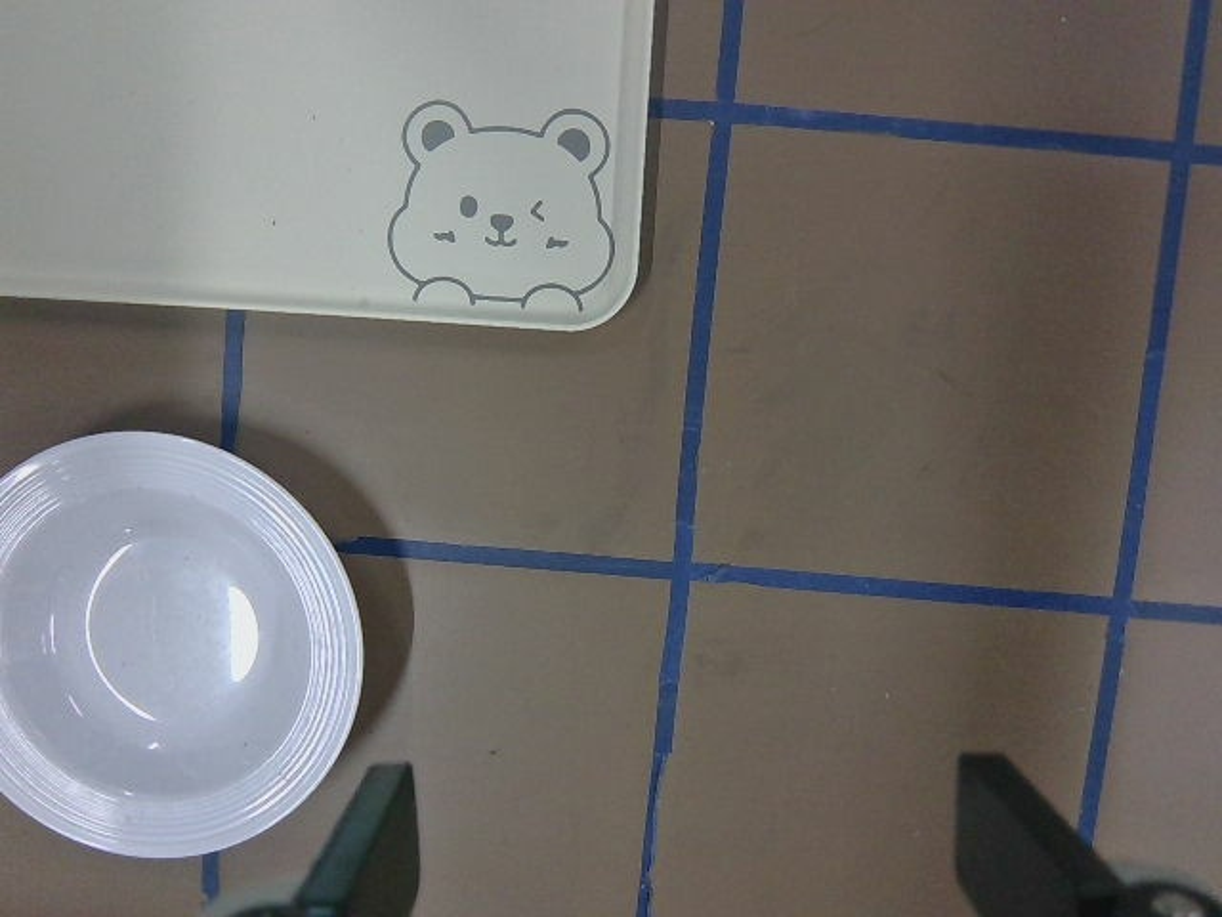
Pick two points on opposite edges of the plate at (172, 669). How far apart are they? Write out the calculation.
Actual span ~ 21.9 cm
Edges: (182, 438), (182, 856)
Span in pixels = 856 - 438 = 418 px
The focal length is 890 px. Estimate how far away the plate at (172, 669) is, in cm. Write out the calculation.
Depth = focal length * actual span / span in pixels = 890 * 21.9 / 418 = 46.6 cm
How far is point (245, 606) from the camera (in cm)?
47.1
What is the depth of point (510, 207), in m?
0.453
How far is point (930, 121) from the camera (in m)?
0.450
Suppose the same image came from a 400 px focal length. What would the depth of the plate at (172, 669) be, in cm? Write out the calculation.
Depth = focal length * actual span / span in pixels = 400 * 21.9 / 418 = 21.0 cm
